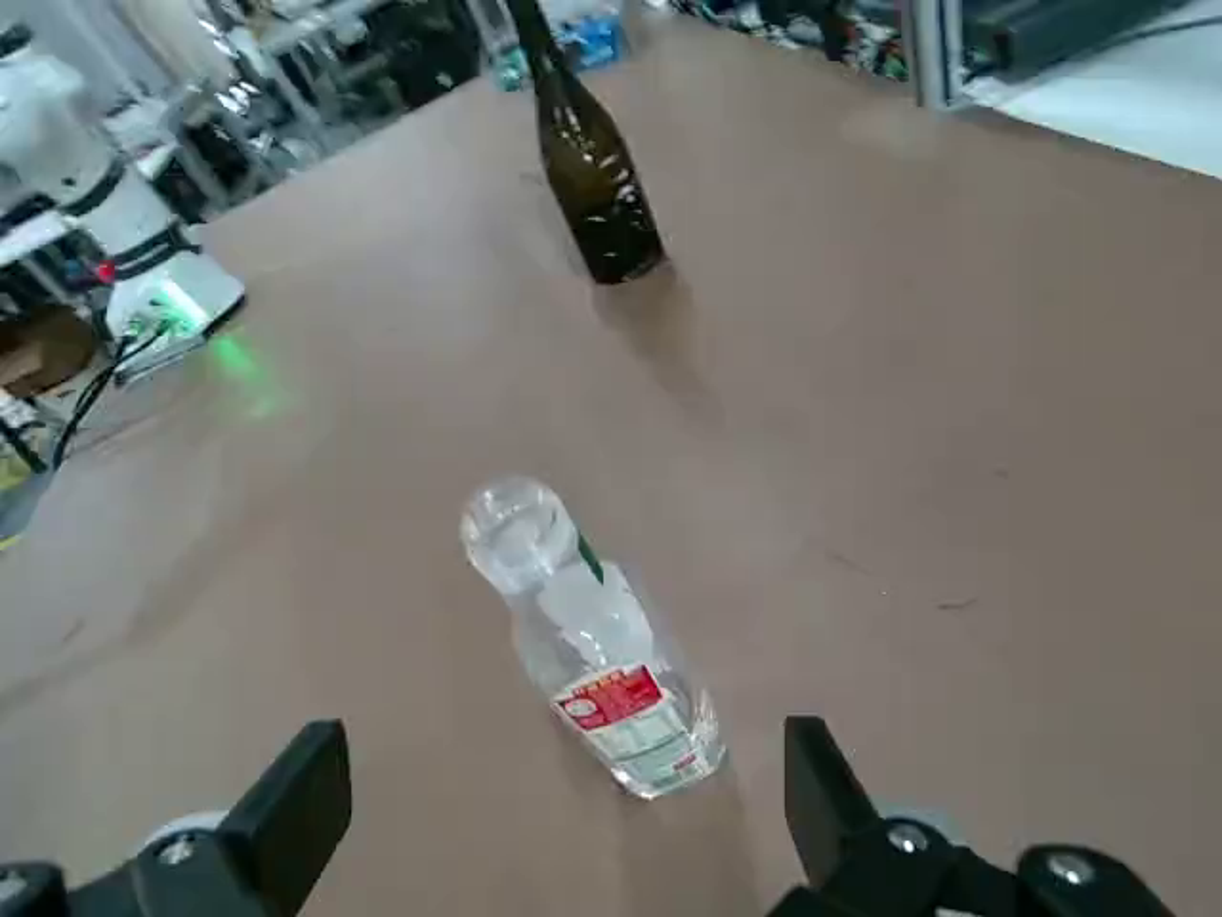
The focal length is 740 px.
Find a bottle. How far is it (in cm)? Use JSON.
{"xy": [600, 660], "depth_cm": 30.6}
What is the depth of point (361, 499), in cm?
67.7
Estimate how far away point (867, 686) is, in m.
0.39
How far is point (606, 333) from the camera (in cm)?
72.5
